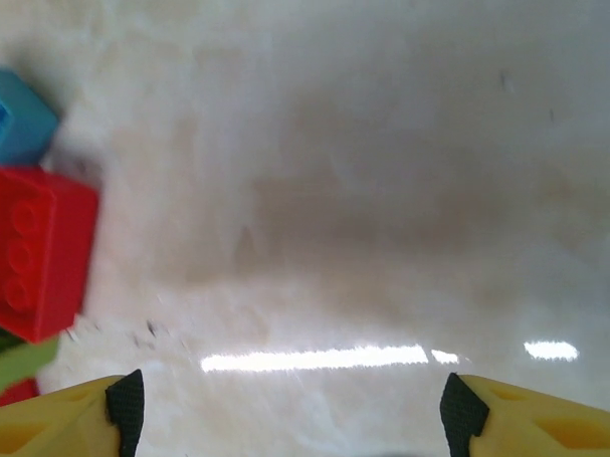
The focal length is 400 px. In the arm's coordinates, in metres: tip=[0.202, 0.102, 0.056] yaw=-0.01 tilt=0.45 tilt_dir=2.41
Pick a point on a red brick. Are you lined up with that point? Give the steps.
Red brick: pixel (37, 251)
Spot straight below the gripper: (338, 325)
Gap right in the picture: about -0.111 m
Gap up in the picture: about 0.024 m
Picture right, in the arm's axes = (cos(yaw), sin(yaw)) = (cos(-0.01), sin(-0.01)) = (1.000, -0.010)
Picture up, in the arm's axes = (-sin(yaw), cos(yaw)) = (0.010, 1.000)
Move = gap right * picture right + gap up * picture up = -0.111 * (1.000, -0.010) + 0.024 * (0.010, 1.000) = (-0.111, 0.025) m
New position = tip + move = (0.202, 0.102) + (-0.111, 0.025) = (0.091, 0.127) m
Distance to move = sqrt((-0.111)^2 + 0.025^2) = 0.114 m
Lined up (within 0.02 m)? 0.114 >= 0.02, so no
